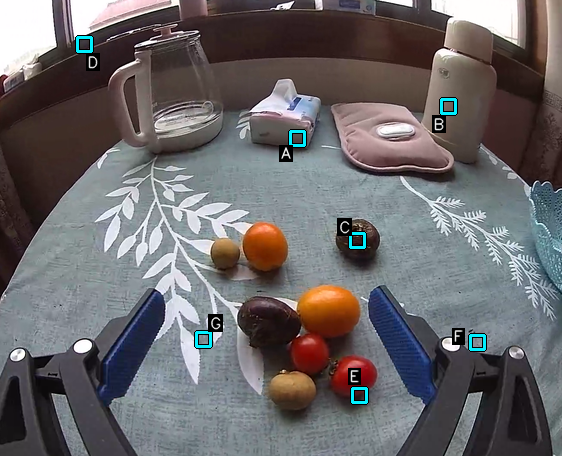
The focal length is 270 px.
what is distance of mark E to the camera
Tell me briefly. In this image, the depth of mark E is roughly 14.6 cm.
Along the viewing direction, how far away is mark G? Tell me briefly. The range from the camera to mark G is 17.7 cm.
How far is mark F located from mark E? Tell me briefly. The estimated distance from mark E to mark F is 11.2 cm.
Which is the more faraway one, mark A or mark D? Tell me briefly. Of mark A and mark D, the one sitting further away is mark D.
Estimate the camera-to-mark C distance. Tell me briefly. The depth of mark C is 22.2 cm.
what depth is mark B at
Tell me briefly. In this image, the depth of mark B is roughly 33.5 cm.
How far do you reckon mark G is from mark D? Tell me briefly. The direct distance between mark G and mark D works out to 84.3 cm.
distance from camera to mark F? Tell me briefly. The z-distance from the camera to mark F is 15.9 cm.
